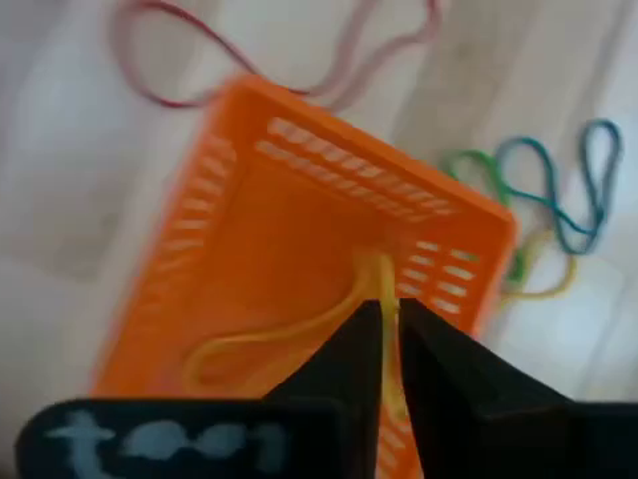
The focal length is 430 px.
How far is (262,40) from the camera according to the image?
0.595 ft

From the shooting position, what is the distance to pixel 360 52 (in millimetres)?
193

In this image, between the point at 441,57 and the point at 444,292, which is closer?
the point at 444,292

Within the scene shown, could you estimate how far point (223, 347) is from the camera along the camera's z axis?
18.4 centimetres

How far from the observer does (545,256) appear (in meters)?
0.229

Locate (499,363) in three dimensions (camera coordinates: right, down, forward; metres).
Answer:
(0.030, 0.020, 0.068)

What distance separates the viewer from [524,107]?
0.715 ft

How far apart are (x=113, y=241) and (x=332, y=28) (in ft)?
0.417

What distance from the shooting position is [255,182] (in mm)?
181

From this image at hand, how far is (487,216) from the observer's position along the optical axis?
0.153 meters

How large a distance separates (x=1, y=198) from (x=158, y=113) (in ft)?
0.205

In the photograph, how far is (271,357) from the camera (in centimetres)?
18.9

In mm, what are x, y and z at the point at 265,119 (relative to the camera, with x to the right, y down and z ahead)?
(-17, -39, 142)

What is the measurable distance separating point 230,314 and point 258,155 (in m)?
0.067

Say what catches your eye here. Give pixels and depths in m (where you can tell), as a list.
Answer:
- orange bin (261, 226): 0.184 m
- yellow rubber band (275, 337)

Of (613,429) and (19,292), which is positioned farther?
(19,292)

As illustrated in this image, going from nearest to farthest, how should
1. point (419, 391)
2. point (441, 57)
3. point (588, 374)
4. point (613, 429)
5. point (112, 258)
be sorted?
point (613, 429) → point (419, 391) → point (112, 258) → point (441, 57) → point (588, 374)

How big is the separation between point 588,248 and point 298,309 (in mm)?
174
